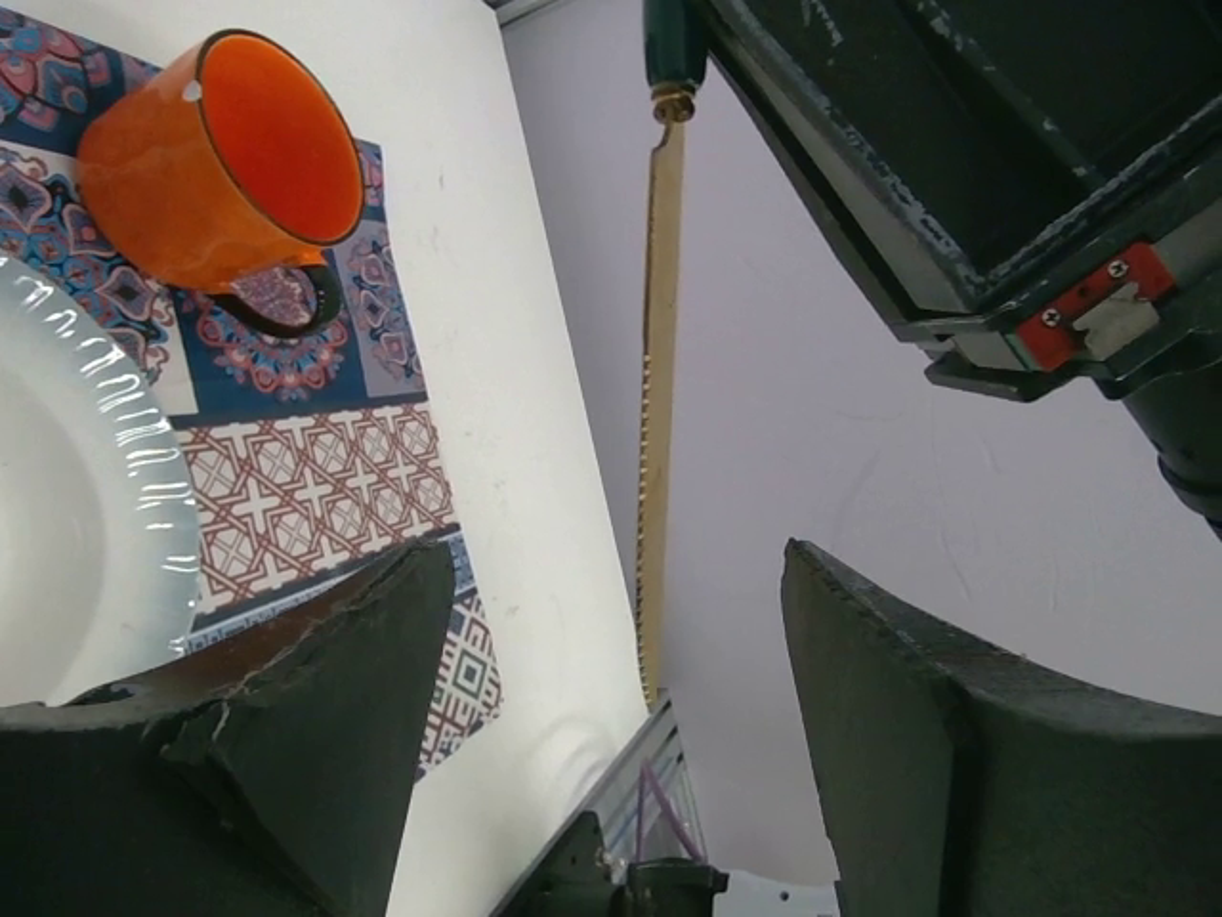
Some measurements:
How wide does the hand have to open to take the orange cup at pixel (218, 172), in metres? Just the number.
0.113
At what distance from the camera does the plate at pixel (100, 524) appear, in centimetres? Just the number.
27.1
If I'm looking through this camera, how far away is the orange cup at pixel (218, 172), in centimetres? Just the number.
28.4
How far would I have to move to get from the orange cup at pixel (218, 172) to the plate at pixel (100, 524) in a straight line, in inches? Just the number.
5.5
